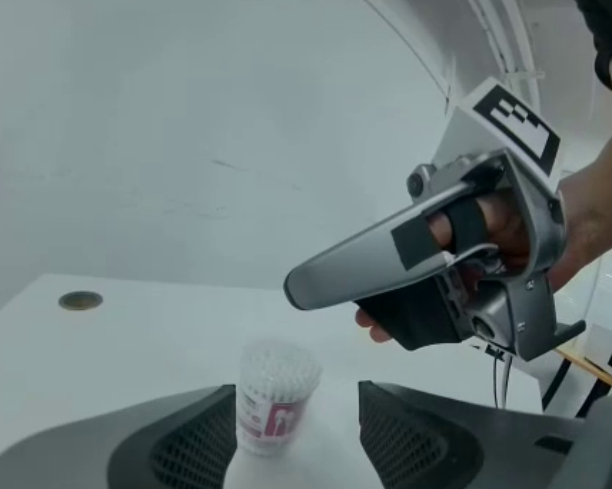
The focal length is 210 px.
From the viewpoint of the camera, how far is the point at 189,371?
0.193 m

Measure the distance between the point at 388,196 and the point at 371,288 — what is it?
107.1 cm

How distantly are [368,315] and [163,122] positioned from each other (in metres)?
0.676

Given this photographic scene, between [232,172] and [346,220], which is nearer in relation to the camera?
[232,172]

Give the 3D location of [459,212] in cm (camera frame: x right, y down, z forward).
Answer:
(7.6, -1.8, 9.6)

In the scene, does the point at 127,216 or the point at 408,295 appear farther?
the point at 127,216

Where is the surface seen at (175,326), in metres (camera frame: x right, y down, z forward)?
(-0.187, 0.112, 0.262)

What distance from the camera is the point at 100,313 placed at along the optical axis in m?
0.218

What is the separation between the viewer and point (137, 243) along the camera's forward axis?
50.8 centimetres

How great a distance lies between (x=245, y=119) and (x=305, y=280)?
2.228ft

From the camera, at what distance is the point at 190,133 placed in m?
0.542

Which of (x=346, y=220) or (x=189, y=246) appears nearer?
(x=189, y=246)

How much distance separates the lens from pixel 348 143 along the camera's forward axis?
858 mm

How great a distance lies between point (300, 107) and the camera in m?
0.714

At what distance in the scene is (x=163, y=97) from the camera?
1.575 feet

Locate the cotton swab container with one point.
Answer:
[275,398]

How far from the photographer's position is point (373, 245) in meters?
0.096

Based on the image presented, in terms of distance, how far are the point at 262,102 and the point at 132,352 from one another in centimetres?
73.4
